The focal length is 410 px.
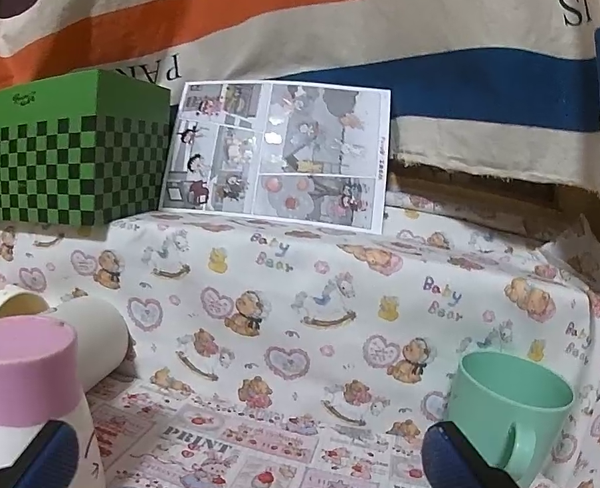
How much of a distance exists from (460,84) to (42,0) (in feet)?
1.408

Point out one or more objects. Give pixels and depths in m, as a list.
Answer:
- mint green cup [507, 413]: 0.202 m

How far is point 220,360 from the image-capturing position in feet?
1.052

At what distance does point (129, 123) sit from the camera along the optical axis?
1.084 feet

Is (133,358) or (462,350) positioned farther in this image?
(133,358)

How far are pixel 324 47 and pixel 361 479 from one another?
1.327 ft

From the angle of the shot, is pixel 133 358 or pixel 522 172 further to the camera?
pixel 133 358

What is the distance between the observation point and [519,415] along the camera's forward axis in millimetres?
197

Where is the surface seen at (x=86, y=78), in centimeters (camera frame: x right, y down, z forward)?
(-16.4, -13.9, 27.6)

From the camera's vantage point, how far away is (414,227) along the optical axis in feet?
1.258

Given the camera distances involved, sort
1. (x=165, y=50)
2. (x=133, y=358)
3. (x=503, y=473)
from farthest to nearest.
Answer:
(x=165, y=50), (x=133, y=358), (x=503, y=473)

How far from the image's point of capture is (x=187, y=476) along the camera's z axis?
223 millimetres

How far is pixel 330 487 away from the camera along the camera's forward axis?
9.20 inches

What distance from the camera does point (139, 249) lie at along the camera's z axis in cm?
31.5

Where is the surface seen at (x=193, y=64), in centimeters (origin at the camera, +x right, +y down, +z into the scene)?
(-11.5, -21.1, 42.8)

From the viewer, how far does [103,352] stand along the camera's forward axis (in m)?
0.291

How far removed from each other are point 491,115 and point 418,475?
0.287 m

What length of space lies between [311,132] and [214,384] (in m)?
0.258
